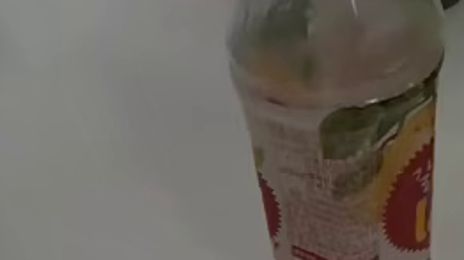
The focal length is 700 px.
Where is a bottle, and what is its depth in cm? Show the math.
Location: (340, 89)
Edge pixels: (231, 72), (436, 82)
Size in the image = √((436 − 231)² + (82 − 72)²) = 205 px
Physical size ≈ 6.3 cm
Distance from the camera = focal length × physical size / size in the image = 700 × 6.3 / 205 = 21.5 cm
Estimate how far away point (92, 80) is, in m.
0.483
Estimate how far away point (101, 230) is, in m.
0.380
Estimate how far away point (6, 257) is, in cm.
37.4
